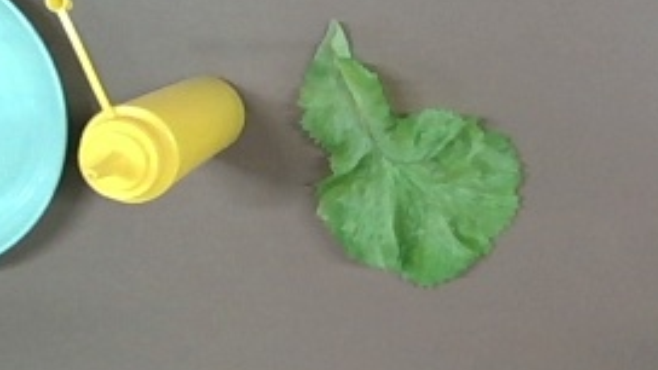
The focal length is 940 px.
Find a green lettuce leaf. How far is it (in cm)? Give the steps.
Location: (419, 194)
Edges: (301, 111), (493, 241)
Span in pixels = √((493 - 301)² + (241 - 111)²) = 232 px
Real span ≈ 14.3 cm
Distance = focal length · real span / span in pixels = 940 · 14.3 / 232 = 57.9 cm
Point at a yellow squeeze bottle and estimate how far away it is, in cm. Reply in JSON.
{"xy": [146, 141], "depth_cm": 43.3}
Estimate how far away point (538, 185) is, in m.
0.584
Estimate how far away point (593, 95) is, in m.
0.571
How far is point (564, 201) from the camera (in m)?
0.585
